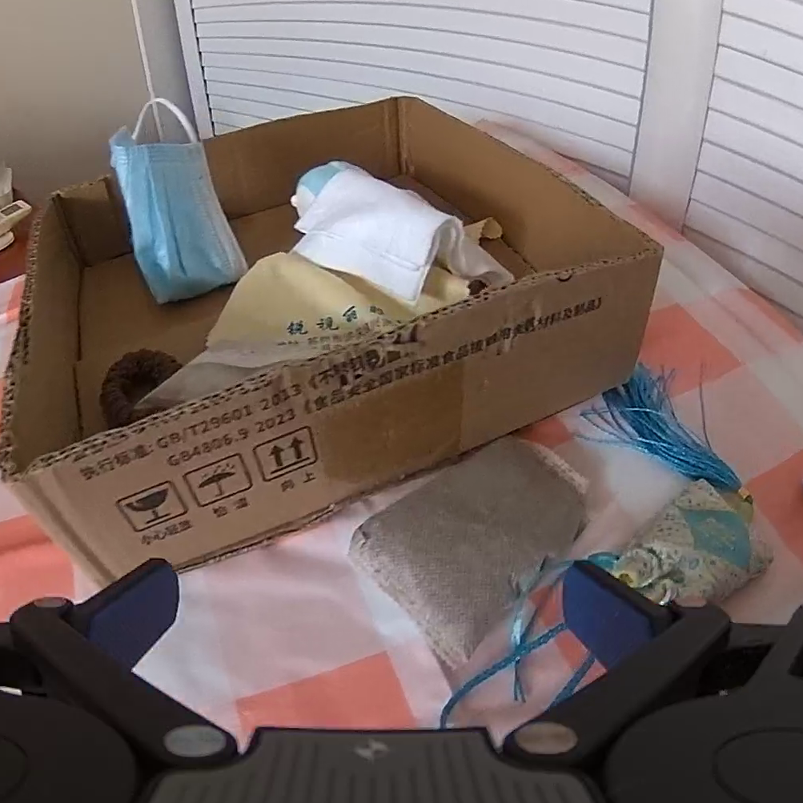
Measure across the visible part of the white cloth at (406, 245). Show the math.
True span ≈ 4.5 cm
Opposite edges: (386, 292), (425, 202)
Span in pixels = √((425 - 386)² + (292 - 202)²) = 98 px
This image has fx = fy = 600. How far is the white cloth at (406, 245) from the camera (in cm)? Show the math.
Depth = focal length · true span / span in pixels = 600 · 4.5 / 98 = 27.6 cm
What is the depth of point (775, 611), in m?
0.181
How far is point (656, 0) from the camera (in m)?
0.295
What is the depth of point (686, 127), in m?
0.344
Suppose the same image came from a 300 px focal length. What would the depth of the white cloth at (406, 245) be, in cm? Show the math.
Depth = focal length · true span / span in pixels = 300 · 4.5 / 98 = 13.8 cm
